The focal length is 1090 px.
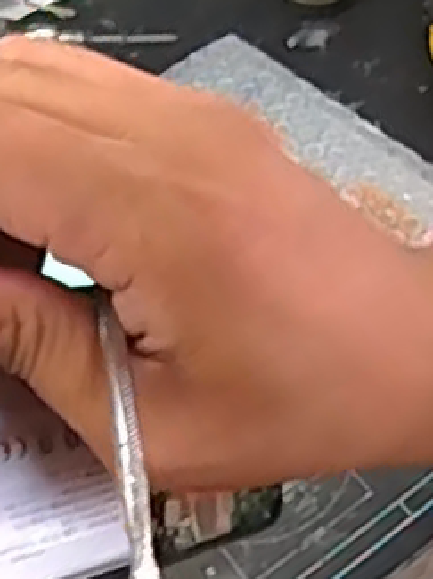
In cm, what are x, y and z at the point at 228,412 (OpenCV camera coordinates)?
(0.3, 2.5, 22.7)

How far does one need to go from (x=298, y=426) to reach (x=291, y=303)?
1.15 inches

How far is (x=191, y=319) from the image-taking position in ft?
0.698

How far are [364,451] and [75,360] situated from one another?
0.066 m

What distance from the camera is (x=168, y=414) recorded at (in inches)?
8.98

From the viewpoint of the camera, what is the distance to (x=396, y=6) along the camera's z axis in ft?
1.779

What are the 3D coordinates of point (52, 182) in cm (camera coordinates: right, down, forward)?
(-3.1, -2.0, 20.8)

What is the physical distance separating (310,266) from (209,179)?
2.9 centimetres

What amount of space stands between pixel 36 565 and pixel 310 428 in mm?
70

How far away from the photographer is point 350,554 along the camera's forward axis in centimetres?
38.8

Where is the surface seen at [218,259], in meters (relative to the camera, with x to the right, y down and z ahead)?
(0.000, -0.006, 0.210)

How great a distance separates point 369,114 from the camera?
0.498 m

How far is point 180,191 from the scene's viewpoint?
0.687ft

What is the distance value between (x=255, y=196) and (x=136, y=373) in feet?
0.147

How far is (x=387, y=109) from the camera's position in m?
0.499

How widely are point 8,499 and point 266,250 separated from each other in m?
0.085

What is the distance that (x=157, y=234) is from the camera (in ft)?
0.680

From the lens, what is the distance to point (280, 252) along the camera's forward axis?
0.219 m
